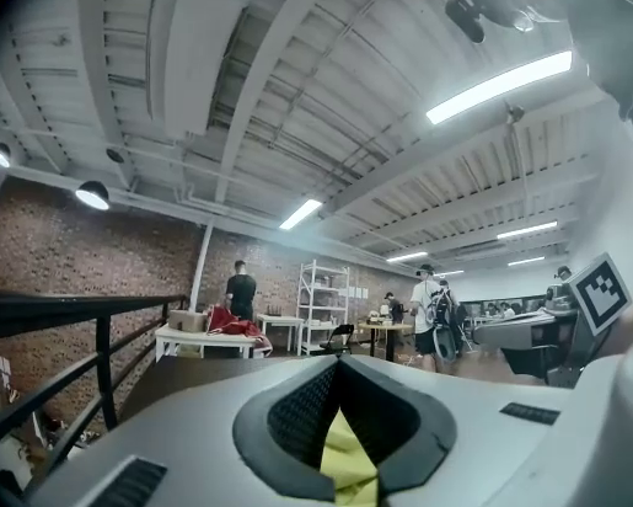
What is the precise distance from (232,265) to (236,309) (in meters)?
1.293

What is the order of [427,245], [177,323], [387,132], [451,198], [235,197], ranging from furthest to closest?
1. [427,245]
2. [235,197]
3. [451,198]
4. [387,132]
5. [177,323]

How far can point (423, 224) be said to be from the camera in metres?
3.311

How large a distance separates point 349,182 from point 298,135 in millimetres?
1151

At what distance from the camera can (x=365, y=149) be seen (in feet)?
7.091

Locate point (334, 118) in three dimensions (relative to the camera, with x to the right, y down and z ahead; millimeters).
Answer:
(168, -1490, 1795)

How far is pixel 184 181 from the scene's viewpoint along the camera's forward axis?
9.250ft

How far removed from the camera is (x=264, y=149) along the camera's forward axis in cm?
235.0

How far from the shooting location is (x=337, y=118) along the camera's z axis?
1.790 meters

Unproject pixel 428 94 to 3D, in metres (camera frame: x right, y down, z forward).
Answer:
(1.019, -1.561, 1.271)

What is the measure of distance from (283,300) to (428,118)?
4.032 m

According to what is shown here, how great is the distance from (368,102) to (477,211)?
8.251 feet

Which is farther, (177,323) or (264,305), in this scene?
(264,305)

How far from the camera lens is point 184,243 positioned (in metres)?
3.239

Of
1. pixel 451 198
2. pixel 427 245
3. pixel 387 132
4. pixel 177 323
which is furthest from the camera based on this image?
pixel 427 245

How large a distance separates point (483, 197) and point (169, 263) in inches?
221.98

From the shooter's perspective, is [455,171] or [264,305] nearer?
[455,171]

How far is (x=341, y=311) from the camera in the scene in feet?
14.865

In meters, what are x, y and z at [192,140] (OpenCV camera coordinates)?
(-1.754, -1.548, 2.160)

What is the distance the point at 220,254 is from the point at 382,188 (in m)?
3.181

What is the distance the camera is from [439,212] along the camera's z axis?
3.017 meters

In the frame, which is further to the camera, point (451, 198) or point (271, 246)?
point (271, 246)

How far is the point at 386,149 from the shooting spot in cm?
210.1
